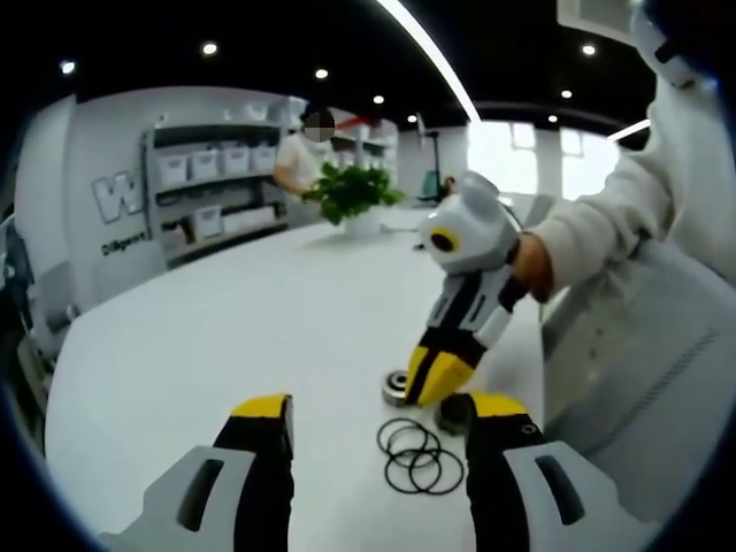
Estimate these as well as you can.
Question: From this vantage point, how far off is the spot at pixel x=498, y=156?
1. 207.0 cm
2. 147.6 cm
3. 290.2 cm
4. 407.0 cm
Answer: 4

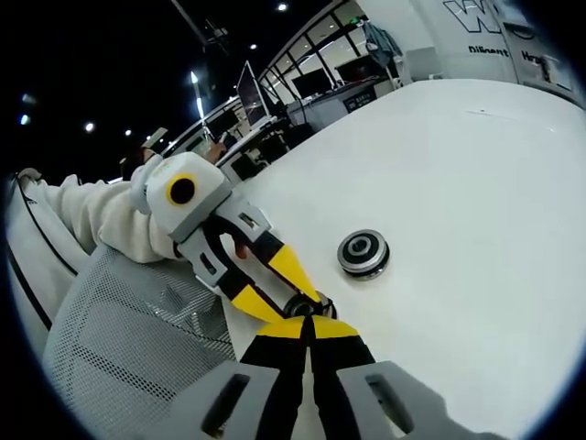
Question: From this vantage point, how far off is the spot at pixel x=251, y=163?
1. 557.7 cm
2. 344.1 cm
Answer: 2

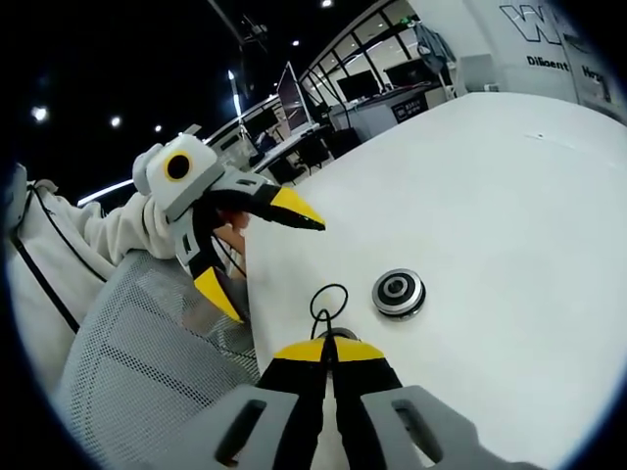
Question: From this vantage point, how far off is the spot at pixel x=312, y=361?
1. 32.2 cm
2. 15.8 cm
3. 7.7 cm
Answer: 3

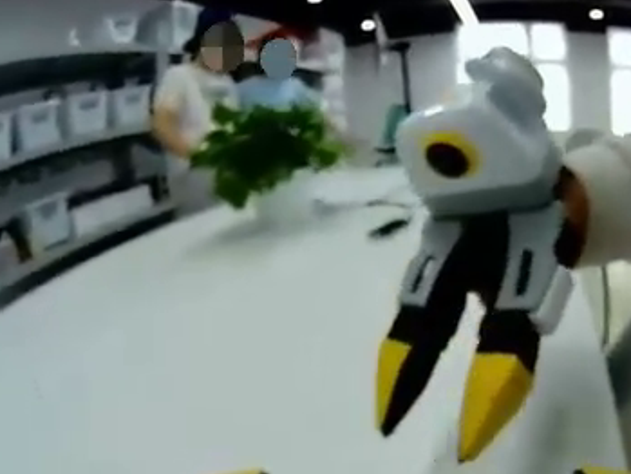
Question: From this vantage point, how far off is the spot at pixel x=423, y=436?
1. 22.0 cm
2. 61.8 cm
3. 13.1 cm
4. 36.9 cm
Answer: 1

